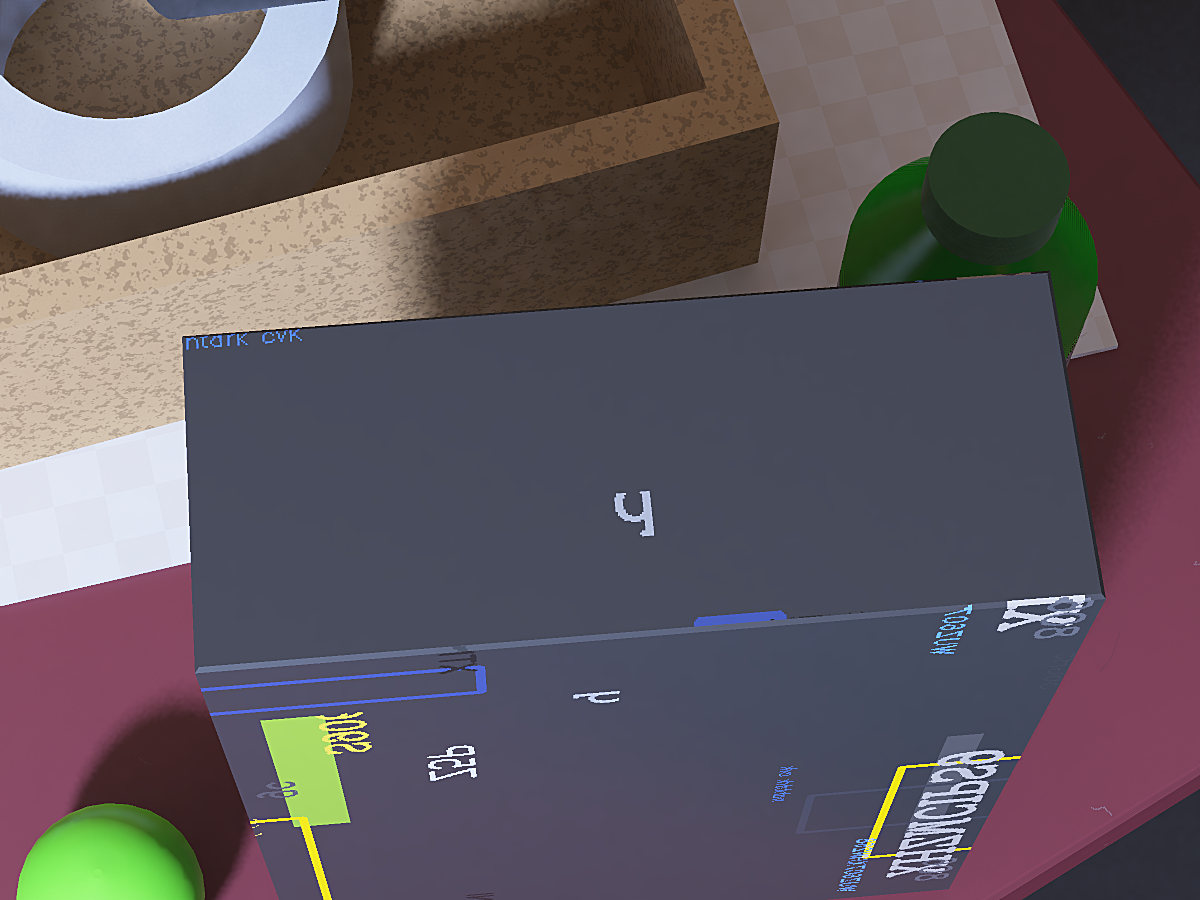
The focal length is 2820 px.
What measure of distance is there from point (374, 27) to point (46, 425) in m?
0.146

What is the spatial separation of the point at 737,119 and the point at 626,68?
9.4 cm

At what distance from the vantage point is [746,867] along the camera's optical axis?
63.8cm

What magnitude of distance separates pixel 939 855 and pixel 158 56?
30.0 cm

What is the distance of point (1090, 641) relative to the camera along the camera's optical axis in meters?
0.702

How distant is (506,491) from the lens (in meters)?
0.490

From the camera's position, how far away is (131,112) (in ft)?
2.460

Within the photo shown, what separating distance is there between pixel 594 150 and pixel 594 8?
0.110 meters

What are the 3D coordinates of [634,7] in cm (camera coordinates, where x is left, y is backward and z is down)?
(-0.9, -73.5, -11.5)

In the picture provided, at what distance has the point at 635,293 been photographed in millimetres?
733

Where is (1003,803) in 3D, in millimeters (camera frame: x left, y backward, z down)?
(-98, -686, 86)

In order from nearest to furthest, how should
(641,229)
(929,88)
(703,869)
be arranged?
1. (703,869)
2. (641,229)
3. (929,88)

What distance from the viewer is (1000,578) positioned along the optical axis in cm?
48.6

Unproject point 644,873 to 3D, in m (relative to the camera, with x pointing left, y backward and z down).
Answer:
(-0.010, -0.635, 0.095)

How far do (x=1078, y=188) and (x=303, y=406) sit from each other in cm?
31.8

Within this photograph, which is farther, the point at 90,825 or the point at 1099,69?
the point at 1099,69

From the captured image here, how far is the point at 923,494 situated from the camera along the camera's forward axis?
492mm

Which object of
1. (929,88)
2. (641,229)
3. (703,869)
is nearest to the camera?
(703,869)

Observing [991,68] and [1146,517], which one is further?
[991,68]

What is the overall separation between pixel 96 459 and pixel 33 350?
0.061m

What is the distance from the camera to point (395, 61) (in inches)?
29.81

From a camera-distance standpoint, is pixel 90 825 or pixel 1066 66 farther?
pixel 1066 66

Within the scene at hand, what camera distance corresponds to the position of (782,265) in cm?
73.9
